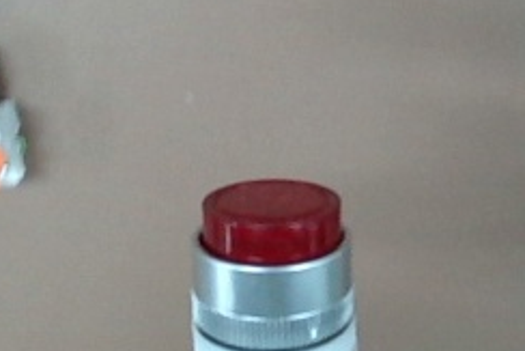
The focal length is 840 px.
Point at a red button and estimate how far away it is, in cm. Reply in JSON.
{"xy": [270, 220], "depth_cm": 13.2}
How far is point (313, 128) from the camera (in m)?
0.390
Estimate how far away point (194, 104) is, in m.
0.385
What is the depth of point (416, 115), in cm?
39.1
